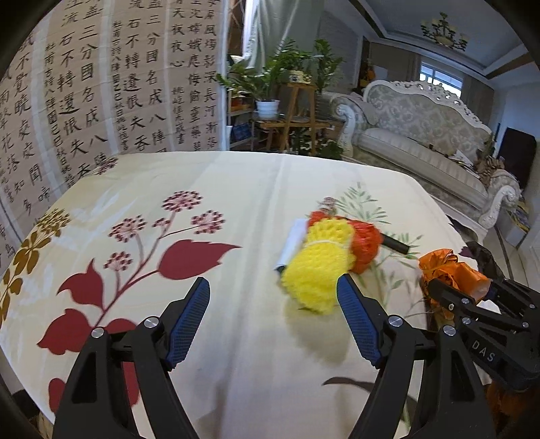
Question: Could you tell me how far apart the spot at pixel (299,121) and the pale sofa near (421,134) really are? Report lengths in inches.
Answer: Around 54.6 inches.

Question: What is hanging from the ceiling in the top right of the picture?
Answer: It is a chandelier.

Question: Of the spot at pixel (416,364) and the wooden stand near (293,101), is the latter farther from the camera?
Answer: Yep.

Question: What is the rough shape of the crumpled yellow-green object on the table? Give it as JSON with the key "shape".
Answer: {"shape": "roughly round"}

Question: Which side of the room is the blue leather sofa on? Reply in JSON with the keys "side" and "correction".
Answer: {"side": "right", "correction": "The sofa is pale, not blue, and has an ornate carved-looking frame."}

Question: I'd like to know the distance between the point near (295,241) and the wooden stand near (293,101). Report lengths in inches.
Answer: Around 49.4 inches.

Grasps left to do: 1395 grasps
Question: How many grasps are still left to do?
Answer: There are 1395 grasps left to do.

